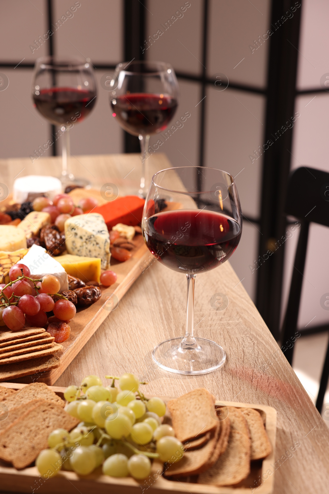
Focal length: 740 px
(1) Work out how much farther the white cheese slice at (x=88, y=237) lies from the camera than the bunch of green grape at (x=111, y=431) does. Measure in meters.
Solution: 0.307 m
(2) How far into the scene is the toasted bread slice at (x=231, y=455), counting from the camera, in meters?
Solution: 0.610 m
(3) Could you check if the point at (x=170, y=227) is closer to the camera than 1 m? Return a boolean.
Solution: True
(4) What's the depth to the glass of red wine at (x=192, y=248), in meters?
Solution: 0.711 m
(5) I want the one farther from the camera, the point at (x=6, y=415) or the orange cheese block.
Solution: The orange cheese block
(6) The bunch of red grape at (x=63, y=207) closer than 0.7 m to the lens? Return a boolean.
Solution: False
(7) Calculate the distance from the white cheese slice at (x=88, y=237) to the orange cheese block at (x=122, y=211). Measure in meters.
Solution: 0.111 m
(8) Distance of the point at (x=265, y=420) from the lens, in meters?
Solution: 0.648 m
